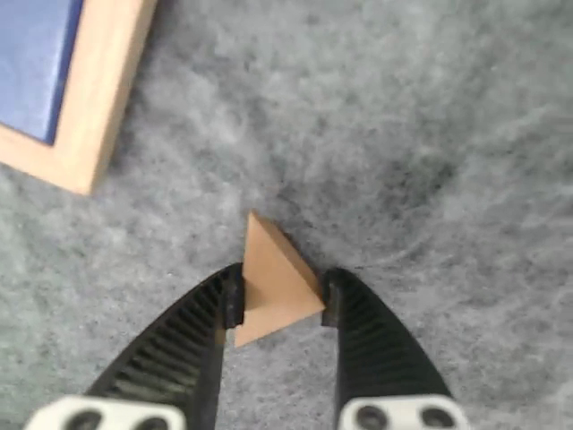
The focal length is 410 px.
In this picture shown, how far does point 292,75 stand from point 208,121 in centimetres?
2.3

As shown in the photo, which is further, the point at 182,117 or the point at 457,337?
the point at 457,337

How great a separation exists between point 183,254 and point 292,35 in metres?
0.067

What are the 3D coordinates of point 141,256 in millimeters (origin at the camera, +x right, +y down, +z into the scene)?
(-41, 14, 120)

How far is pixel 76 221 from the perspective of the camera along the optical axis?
115 mm

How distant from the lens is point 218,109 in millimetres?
97

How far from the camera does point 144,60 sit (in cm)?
9.2

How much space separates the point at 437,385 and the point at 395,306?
42 mm

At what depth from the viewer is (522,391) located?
0.454ft

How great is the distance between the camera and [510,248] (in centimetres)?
11.1

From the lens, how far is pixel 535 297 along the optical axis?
11.9 centimetres

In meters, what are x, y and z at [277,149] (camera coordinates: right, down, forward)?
(-0.001, -0.015, 0.102)

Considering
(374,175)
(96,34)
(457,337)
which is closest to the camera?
(96,34)

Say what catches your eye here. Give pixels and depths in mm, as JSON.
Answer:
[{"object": "wooden tray", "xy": [106, 101], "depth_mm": 89}, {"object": "tan triangle", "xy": [273, 285], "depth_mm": 110}]

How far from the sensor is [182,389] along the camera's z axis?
0.081m

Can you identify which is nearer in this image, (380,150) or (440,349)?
(380,150)

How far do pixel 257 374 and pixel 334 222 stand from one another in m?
0.066

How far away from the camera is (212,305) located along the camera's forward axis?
0.104 m
